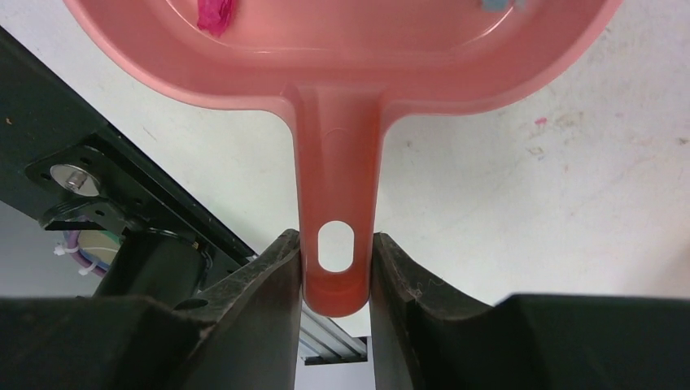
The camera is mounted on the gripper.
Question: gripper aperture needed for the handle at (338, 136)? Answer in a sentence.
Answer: Measured across, the handle at (338, 136) comes to 0.024 m.

